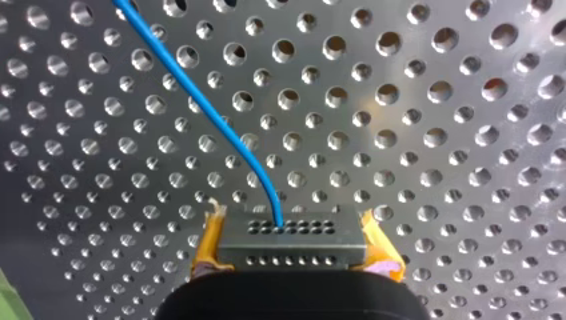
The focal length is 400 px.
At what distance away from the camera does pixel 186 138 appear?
7.35 inches

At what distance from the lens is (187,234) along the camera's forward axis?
220 millimetres

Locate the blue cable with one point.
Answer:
(202, 108)

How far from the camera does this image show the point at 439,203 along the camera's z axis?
0.186 m

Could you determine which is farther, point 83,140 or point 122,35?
point 83,140

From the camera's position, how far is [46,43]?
0.560 feet

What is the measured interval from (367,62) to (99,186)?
148 millimetres

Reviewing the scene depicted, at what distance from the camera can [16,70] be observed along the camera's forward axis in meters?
0.180

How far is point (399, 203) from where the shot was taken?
189 mm

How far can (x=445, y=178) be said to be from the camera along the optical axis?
17.9 centimetres

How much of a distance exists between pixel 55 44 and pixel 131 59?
0.110 feet

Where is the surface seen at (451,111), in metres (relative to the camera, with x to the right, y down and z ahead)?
(0.067, -0.024, 0.162)

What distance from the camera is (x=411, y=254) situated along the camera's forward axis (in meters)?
0.205

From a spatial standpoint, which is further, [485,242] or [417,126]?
[485,242]

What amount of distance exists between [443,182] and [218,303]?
0.135m

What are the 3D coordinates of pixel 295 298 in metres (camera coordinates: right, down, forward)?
(0.002, 0.024, 0.077)

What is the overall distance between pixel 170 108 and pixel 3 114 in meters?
0.085

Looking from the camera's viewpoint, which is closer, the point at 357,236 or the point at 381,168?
the point at 357,236

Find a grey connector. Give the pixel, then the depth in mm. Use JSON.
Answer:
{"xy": [287, 227], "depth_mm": 118}
